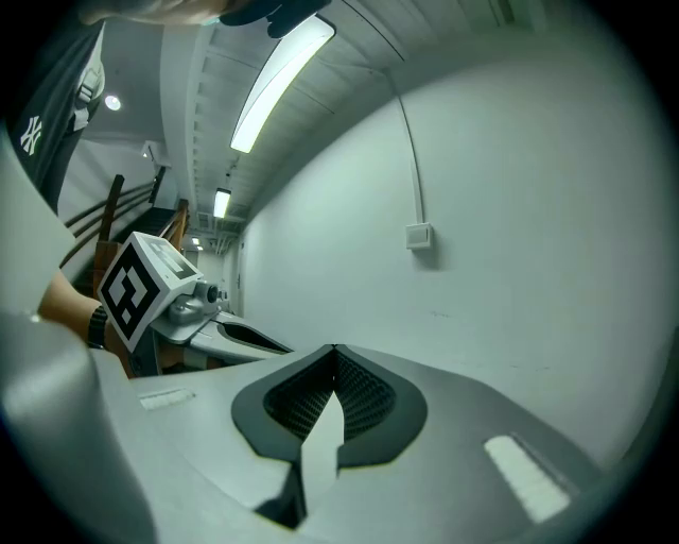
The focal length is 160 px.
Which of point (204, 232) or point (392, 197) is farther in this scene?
point (204, 232)

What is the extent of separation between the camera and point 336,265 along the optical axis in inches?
34.10

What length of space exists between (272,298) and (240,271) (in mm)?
2146

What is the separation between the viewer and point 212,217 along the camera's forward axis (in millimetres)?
3006

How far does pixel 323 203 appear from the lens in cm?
100.4

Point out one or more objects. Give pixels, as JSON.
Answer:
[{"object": "ceiling strip light", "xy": [281, 80]}]

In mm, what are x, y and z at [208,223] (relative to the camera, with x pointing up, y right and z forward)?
(1117, -3211, 3293)

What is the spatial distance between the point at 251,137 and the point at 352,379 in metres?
1.542

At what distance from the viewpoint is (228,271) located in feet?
13.239

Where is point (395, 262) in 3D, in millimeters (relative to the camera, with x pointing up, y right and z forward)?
(22, 225, 609)

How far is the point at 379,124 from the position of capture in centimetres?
68.2

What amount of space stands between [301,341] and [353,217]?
2.995 ft

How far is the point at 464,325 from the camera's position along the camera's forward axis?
1.341ft

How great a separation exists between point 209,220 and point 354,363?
4.480 m

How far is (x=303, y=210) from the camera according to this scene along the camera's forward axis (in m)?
1.191

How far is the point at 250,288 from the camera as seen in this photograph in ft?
7.635

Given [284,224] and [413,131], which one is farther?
[284,224]
